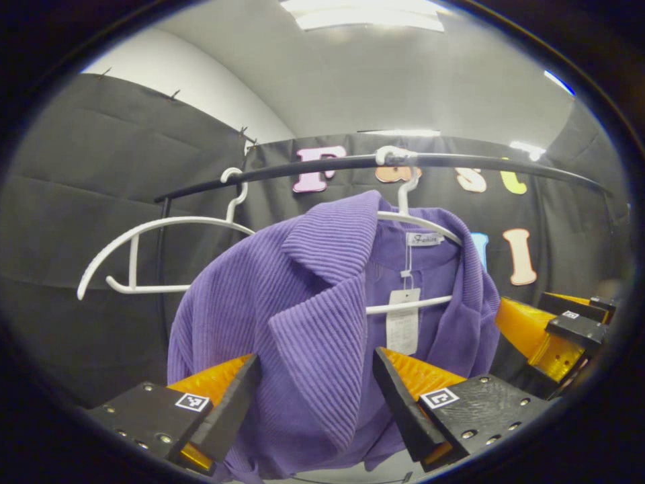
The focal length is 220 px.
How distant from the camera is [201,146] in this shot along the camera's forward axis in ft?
3.15

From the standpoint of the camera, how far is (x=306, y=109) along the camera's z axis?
7.460 feet

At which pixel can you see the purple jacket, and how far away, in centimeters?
[309, 316], 10.8 centimeters

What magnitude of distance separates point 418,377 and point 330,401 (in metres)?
0.05

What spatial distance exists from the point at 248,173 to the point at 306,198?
79.6cm

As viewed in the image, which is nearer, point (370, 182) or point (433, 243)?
point (433, 243)

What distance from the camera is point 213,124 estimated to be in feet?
3.40

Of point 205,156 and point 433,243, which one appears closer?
point 433,243

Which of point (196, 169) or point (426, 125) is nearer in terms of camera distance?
point (196, 169)

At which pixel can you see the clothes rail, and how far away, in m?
(349, 163), 0.246 m

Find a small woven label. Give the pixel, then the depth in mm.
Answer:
(424, 239), 231 mm

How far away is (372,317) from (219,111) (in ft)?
6.20

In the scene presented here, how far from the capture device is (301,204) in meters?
1.07

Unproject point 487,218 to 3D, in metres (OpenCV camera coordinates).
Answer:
(0.786, -0.125, 0.792)

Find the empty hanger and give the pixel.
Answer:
[147, 255]

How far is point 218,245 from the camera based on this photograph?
1.03 m

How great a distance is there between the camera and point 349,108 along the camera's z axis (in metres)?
2.22

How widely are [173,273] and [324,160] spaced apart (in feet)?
2.89

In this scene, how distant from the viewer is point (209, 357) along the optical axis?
11.3 centimetres

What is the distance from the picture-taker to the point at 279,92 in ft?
6.26

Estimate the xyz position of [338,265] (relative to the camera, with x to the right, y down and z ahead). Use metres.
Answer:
(0.009, 0.016, 0.126)
